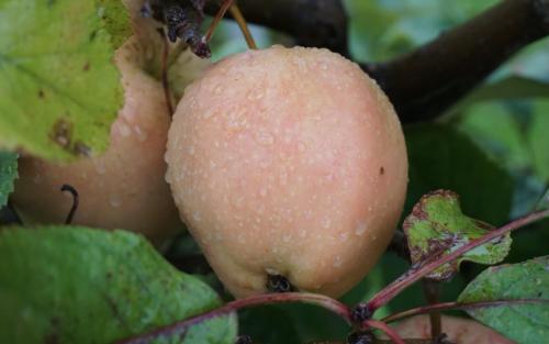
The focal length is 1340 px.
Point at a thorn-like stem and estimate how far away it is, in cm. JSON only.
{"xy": [166, 73], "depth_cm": 41.2}
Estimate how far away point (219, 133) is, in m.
0.366
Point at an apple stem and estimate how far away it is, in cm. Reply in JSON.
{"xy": [433, 300], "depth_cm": 40.6}
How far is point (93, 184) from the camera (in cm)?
39.1
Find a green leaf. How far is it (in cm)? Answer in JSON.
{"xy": [448, 234], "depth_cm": 37.4}
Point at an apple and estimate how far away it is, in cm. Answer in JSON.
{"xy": [287, 169], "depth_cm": 35.8}
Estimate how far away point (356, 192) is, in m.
0.363
